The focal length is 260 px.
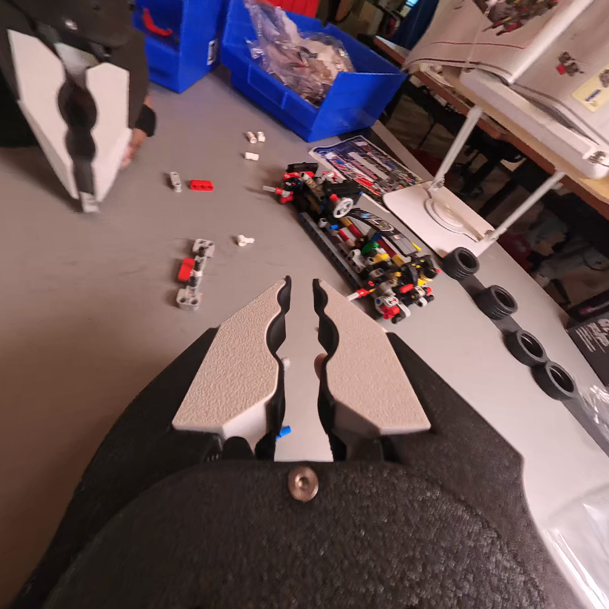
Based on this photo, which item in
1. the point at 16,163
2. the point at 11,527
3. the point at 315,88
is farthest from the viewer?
the point at 315,88

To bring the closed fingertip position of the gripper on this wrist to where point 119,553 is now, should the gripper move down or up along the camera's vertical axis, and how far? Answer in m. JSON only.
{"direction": "down", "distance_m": 0.054}

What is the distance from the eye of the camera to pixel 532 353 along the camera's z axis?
12.26 inches

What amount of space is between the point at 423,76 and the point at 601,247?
51.07 inches

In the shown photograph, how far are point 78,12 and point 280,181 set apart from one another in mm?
208

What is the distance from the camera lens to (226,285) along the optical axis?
22.4 cm

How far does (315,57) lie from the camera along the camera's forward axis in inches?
17.28

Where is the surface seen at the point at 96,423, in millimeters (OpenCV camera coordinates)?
(-117, 67, 144)

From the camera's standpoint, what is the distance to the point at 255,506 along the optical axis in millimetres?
46

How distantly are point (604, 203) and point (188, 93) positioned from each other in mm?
1527

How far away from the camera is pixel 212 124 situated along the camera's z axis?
36.1 centimetres

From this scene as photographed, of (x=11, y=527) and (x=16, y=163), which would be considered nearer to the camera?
(x=11, y=527)

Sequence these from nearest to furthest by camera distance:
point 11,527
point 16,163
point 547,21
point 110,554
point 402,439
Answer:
point 110,554 < point 402,439 < point 11,527 < point 16,163 < point 547,21

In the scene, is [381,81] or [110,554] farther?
[381,81]

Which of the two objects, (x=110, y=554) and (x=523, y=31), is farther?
(x=523, y=31)

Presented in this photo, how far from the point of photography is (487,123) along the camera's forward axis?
1.295 metres

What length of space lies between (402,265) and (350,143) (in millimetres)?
373

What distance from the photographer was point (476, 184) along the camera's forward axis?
1.708m

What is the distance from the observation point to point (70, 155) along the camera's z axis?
0.194 metres

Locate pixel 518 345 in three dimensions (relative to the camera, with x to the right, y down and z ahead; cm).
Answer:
(24.9, 4.8, 29.7)

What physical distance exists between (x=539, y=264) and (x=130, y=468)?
7.953 ft

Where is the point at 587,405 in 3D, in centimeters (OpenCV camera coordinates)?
(31.7, 11.4, 28.7)

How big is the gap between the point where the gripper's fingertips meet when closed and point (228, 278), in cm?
10.2

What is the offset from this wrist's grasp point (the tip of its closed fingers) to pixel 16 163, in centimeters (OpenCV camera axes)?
(-24.7, -10.7, 6.6)

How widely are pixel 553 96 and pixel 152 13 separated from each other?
2.268ft

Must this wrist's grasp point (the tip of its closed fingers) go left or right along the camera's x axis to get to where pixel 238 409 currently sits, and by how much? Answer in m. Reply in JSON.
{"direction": "left", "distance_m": 0.017}

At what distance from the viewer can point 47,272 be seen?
17.9cm
